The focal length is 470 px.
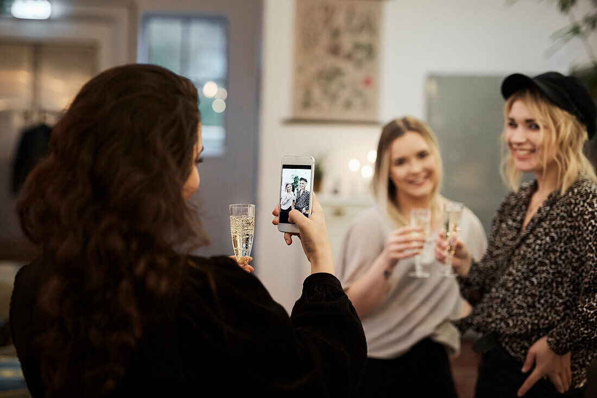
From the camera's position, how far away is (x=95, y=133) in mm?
800

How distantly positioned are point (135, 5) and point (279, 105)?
246cm

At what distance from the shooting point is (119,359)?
29.9 inches

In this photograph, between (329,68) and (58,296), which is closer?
(58,296)

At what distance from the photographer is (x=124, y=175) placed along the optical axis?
0.78 m

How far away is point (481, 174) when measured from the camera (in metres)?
4.12

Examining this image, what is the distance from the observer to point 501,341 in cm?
151

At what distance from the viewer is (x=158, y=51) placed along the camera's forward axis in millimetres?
5523

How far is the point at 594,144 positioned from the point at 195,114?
308cm

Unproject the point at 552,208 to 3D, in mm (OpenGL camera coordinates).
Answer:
(790, -29, -1467)

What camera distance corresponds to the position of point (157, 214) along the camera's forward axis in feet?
2.59

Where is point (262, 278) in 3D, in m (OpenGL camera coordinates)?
(-0.31, -0.68, -4.02)

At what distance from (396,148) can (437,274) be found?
0.52m

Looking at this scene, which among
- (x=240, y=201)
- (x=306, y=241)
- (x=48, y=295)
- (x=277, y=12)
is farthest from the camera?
(x=240, y=201)

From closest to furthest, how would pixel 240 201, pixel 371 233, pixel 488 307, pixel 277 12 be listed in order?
1. pixel 488 307
2. pixel 371 233
3. pixel 277 12
4. pixel 240 201

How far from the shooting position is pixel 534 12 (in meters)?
4.11

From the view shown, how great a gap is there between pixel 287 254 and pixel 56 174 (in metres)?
3.27

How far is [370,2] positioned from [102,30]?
10.2 ft

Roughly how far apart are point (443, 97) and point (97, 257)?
3.81m

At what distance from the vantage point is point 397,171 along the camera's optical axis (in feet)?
6.19

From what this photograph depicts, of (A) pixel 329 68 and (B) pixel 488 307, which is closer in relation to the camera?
(B) pixel 488 307

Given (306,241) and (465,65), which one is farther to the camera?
(465,65)

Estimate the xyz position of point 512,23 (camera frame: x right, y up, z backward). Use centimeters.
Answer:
(186, 153, -412)
